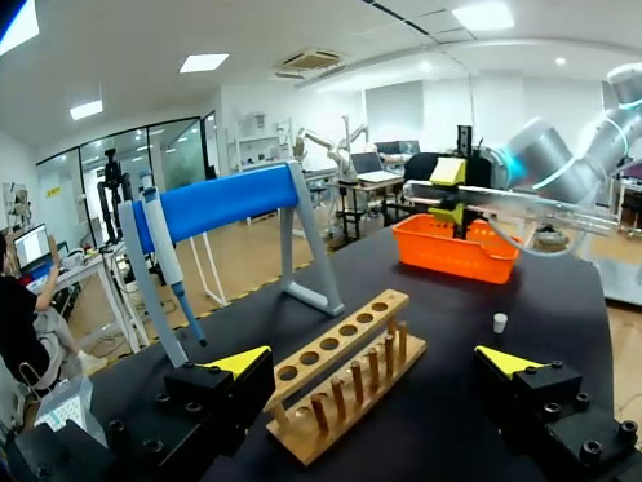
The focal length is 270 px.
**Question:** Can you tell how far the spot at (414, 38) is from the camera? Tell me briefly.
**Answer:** 2.84 meters or so.

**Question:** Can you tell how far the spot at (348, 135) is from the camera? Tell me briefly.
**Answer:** 3.16 meters or so.

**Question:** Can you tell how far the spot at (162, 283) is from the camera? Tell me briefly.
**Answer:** 2.72 meters or so.

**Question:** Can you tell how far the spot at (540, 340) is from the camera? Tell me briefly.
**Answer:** 0.30 meters or so.

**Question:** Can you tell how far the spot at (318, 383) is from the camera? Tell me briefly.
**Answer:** 0.33 meters or so.

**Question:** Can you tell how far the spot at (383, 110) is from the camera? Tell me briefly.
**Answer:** 5.64 meters or so.

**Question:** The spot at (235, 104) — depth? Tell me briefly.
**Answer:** Somewhere near 4.39 meters.

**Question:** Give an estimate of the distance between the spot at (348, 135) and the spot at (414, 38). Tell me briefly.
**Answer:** 1.75 meters

